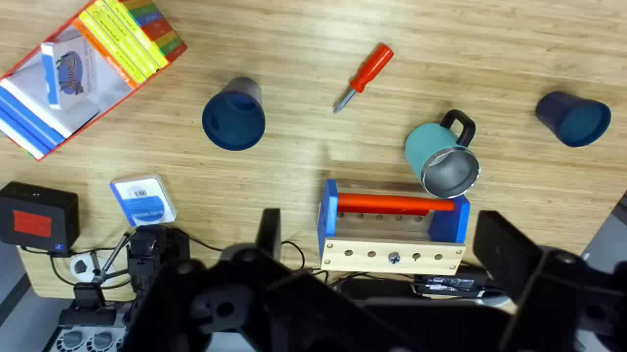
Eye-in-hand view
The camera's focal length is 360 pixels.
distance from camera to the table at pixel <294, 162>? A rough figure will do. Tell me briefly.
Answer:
682 millimetres, roughly.
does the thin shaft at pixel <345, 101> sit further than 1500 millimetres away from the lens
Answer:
No
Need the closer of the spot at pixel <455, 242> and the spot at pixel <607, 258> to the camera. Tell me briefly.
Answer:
The spot at pixel <455, 242> is closer.
